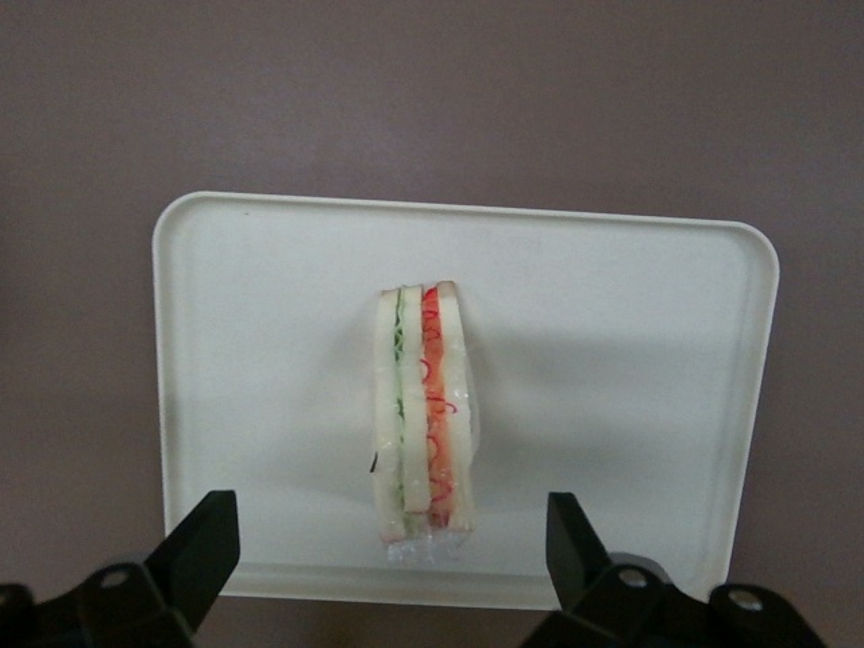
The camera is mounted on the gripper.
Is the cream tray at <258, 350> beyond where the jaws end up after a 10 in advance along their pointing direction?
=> No.
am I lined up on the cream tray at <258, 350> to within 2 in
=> No.
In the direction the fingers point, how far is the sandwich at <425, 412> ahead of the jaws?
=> ~11.0 cm.
